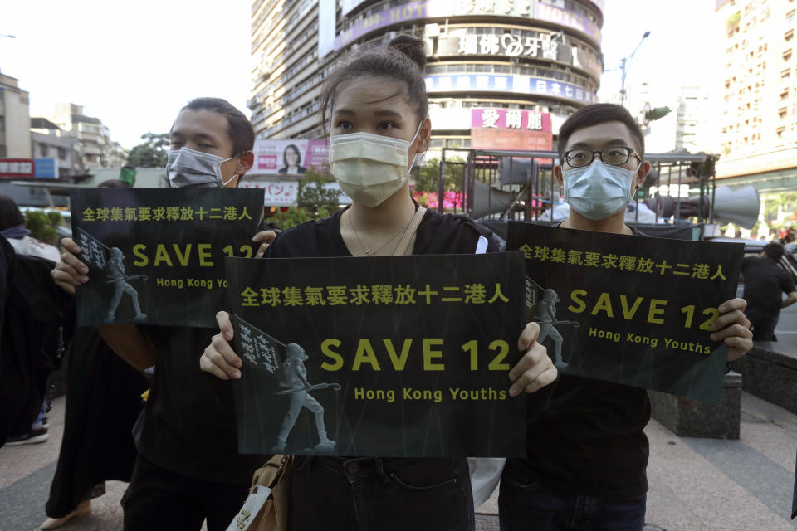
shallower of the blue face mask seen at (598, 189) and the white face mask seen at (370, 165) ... white face mask
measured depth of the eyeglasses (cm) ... 124.2
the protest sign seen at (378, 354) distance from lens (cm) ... 89.3
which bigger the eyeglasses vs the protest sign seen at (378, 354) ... protest sign
